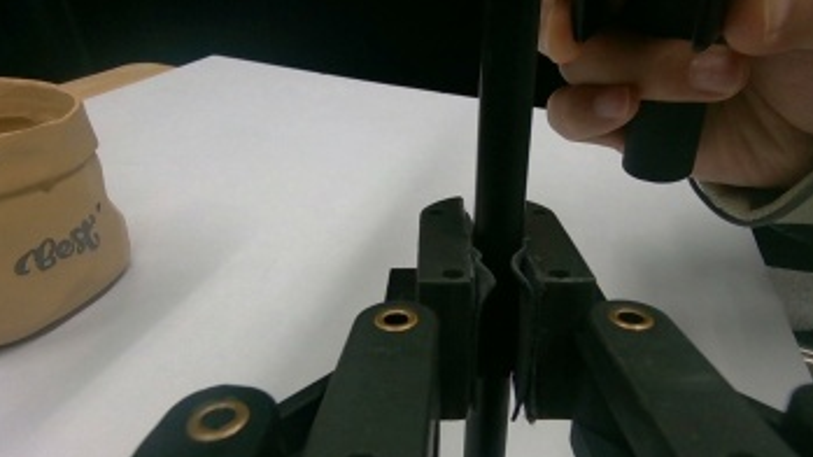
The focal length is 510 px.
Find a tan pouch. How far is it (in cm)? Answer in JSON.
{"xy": [26, 213], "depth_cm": 17.6}
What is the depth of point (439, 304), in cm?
7.7
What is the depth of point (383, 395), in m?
0.06
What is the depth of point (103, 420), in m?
0.17
